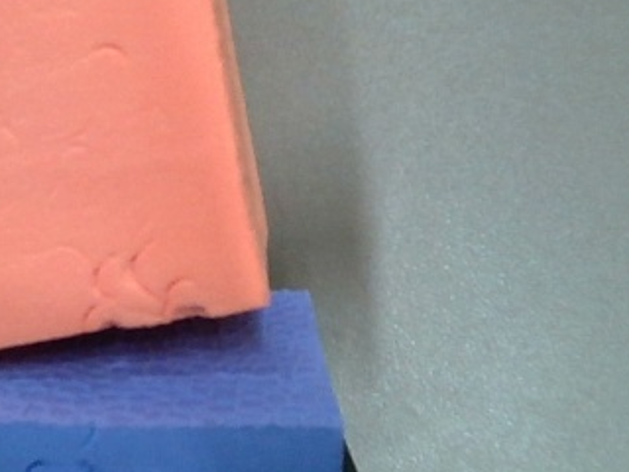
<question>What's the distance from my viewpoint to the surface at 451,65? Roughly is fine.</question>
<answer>17cm</answer>
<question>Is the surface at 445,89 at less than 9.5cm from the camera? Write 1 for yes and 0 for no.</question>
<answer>0</answer>
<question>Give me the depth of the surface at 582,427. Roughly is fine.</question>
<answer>19cm</answer>
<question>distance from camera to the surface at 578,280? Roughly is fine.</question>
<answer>18cm</answer>
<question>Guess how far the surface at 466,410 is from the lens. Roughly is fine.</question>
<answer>19cm</answer>
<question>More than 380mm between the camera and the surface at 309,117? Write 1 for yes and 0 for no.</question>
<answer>0</answer>
